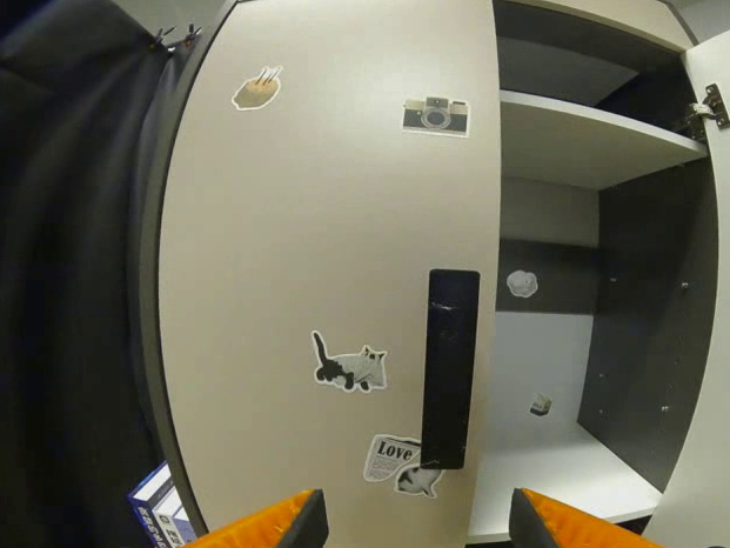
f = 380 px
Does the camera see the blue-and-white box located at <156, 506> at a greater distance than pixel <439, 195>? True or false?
True

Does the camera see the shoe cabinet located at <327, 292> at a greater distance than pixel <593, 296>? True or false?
False

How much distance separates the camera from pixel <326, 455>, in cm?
25.4 cm

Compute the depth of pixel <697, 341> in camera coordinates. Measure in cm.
26.8 cm

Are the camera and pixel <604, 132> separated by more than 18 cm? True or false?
True

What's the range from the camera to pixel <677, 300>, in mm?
313 mm

